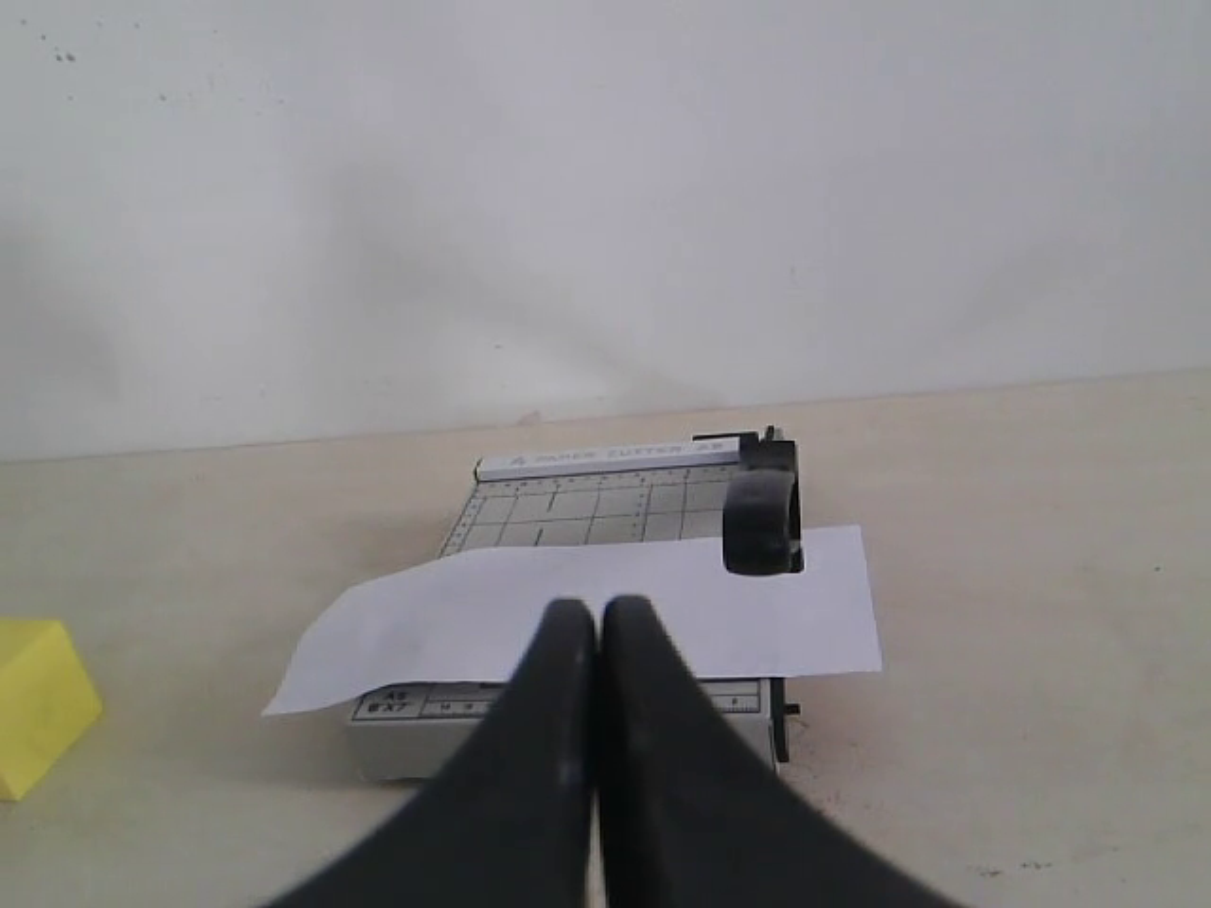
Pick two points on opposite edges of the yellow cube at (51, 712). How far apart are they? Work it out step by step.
Actual span ≈ 7.0 cm
Edges: (51, 621), (51, 767)
Span in pixels = 767 - 621 = 146 px
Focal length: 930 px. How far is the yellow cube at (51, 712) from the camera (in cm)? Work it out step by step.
Distance from the camera = focal length × actual span / span in pixels = 930 × 7.0 / 146 = 44.6 cm
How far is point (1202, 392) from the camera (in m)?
0.595
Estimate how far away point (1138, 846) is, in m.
0.323
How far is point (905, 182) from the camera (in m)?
0.600
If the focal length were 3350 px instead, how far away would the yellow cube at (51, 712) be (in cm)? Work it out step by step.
Distance from the camera = focal length × actual span / span in pixels = 3350 × 7.0 / 146 = 160.6 cm
